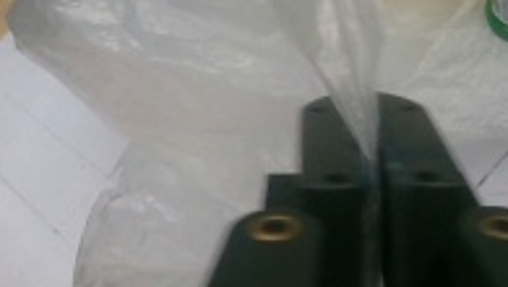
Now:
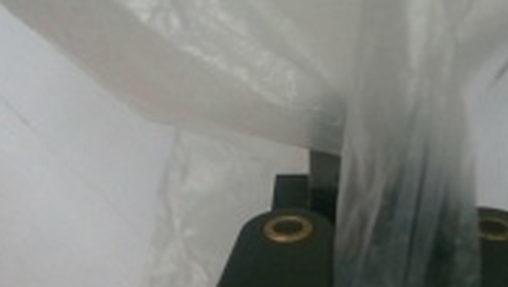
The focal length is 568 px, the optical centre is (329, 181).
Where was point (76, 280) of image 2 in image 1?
out of view
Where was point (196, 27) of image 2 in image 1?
[217, 151]
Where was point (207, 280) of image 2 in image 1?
out of view
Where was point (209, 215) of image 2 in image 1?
out of view
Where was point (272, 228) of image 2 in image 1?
on the gripper
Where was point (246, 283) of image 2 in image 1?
on the gripper
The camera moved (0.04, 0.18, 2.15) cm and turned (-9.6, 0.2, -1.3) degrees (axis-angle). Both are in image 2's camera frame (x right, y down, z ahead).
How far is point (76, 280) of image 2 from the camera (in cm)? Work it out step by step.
Same point in image 1: out of view, so can't triangulate
Depth by eye ≈ 17.5 cm
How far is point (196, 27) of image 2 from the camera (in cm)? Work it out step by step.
Same point in image 1: (217, 151)
Lens distortion: small
Without the rotation = (217, 151) rotated by (9.6, -0.2, 1.3) degrees = (214, 51)
Parallax in y = 51 − 27 = 24 px
Pixels from centre = 51 − 181 = -130 px
Depth = (focal length × move down − pixels from centre × move ahead) / parallax = (568 × 0.18 − (-130) × 2.15) / 24 = (102.24 − (-279.5)) / 24 = 381.74 / 24 = 15.9 cm
